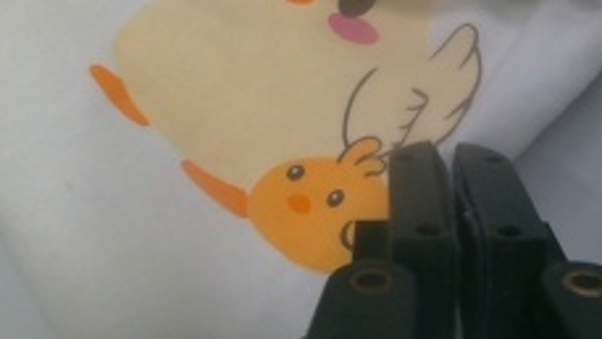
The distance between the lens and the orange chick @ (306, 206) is 0.103 m.
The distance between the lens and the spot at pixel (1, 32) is 0.141 m.
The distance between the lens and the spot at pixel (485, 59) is 0.114 m.
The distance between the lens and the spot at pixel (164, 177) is 0.115 m.
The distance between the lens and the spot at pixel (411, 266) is 0.075 m.
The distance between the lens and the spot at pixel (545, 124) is 0.107 m.
